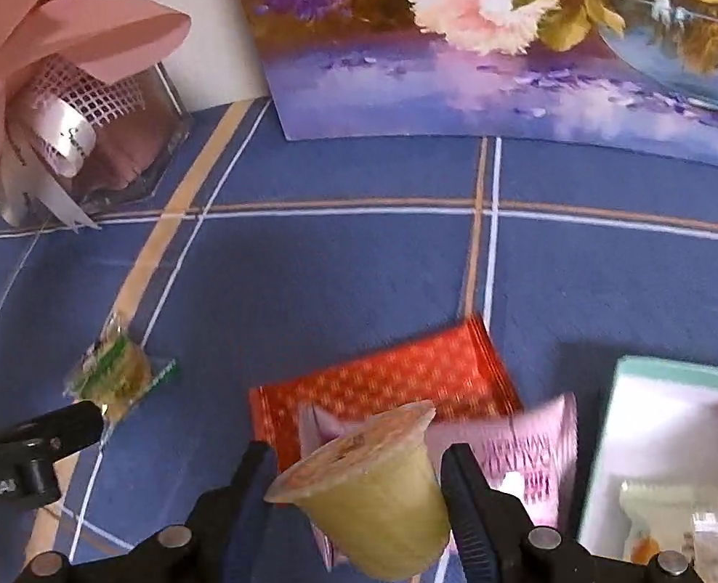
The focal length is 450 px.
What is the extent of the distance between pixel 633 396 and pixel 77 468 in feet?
1.004

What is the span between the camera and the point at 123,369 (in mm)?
225

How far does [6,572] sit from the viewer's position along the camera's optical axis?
0.185 m

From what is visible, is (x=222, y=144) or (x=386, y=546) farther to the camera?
(x=222, y=144)

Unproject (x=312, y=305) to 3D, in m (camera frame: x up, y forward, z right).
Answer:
(-0.007, 0.242, -0.025)

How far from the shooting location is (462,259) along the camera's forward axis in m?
0.236

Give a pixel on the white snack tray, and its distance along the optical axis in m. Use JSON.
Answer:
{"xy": [702, 396], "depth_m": 0.149}

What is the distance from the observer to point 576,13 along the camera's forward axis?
203 mm

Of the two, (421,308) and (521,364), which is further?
(421,308)

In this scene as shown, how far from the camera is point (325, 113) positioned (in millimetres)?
309

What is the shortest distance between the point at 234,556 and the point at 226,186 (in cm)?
29.7

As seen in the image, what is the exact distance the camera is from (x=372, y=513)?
0.290 feet

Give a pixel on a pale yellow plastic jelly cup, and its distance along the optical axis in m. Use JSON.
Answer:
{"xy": [375, 506], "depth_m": 0.088}

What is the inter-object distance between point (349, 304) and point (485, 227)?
0.288 ft

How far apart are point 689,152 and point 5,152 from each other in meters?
0.487

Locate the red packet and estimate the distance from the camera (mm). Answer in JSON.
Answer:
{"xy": [405, 382], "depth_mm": 193}

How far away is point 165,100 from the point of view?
0.359 meters

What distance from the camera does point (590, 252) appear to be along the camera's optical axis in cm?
21.9

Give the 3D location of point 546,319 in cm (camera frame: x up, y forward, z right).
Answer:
(-1.3, 20.4, 9.1)
